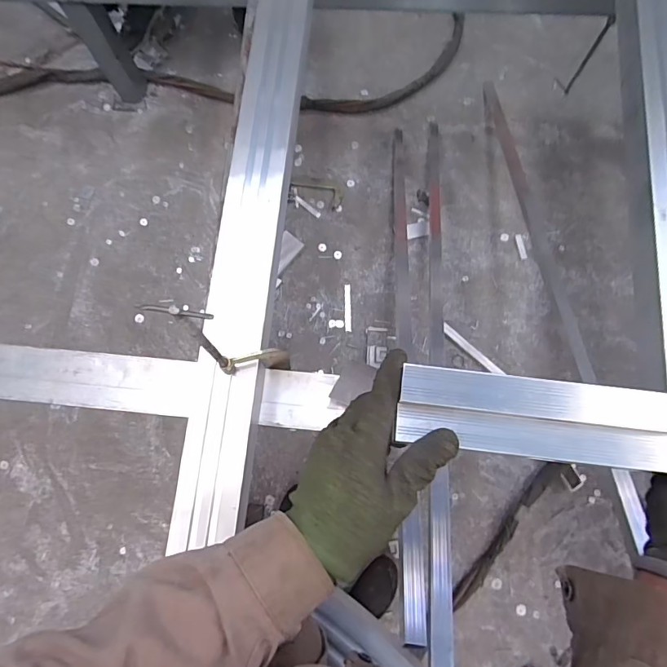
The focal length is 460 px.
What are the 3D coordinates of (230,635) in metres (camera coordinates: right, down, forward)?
(-0.067, 0.196, 0.296)

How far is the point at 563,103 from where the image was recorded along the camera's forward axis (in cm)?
157.7

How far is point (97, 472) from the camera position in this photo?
132.5 centimetres

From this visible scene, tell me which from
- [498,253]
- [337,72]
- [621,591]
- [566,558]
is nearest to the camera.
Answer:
[621,591]

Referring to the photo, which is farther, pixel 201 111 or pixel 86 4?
pixel 201 111

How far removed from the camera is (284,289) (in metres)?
1.46

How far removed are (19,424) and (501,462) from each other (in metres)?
1.41

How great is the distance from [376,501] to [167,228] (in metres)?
1.43

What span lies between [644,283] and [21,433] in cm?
161.4

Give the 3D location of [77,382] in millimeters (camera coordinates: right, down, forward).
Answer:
(-468, 90, 831)

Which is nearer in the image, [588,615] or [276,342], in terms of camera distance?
[588,615]

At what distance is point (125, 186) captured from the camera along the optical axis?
1569 millimetres

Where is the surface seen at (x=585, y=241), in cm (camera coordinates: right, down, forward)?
(83.1, -30.3, 150.4)

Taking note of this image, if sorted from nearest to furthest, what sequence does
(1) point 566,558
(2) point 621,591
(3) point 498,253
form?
(2) point 621,591, (1) point 566,558, (3) point 498,253

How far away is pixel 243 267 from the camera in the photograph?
2.618 feet

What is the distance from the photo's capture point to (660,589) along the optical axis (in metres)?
0.32

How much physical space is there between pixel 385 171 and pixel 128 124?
3.071 ft

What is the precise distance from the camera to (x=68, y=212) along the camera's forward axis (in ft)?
5.11

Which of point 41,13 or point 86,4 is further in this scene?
point 41,13

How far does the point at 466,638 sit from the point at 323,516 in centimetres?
114.3

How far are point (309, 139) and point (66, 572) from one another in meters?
1.52

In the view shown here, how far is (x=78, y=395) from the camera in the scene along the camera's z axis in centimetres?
82.1

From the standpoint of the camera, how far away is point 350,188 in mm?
1550
